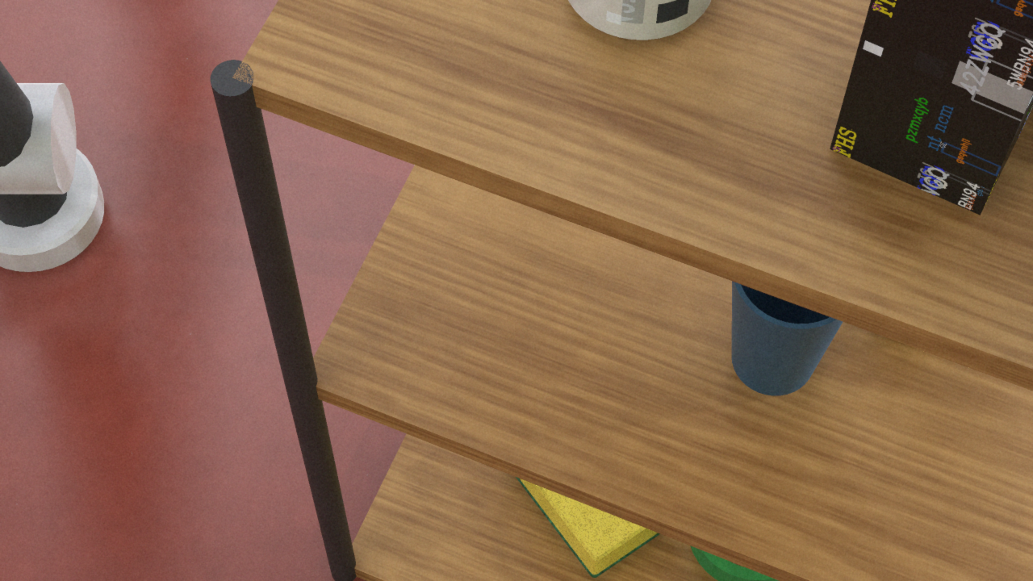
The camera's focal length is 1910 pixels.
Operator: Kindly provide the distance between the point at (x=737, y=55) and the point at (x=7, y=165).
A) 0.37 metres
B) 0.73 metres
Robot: B) 0.73 metres
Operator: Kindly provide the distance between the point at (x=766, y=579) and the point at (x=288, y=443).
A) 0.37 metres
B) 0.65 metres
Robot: A) 0.37 metres
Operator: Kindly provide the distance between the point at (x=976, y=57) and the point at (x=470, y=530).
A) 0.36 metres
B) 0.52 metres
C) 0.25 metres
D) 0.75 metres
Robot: D) 0.75 metres
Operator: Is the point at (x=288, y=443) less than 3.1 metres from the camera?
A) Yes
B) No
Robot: A) Yes
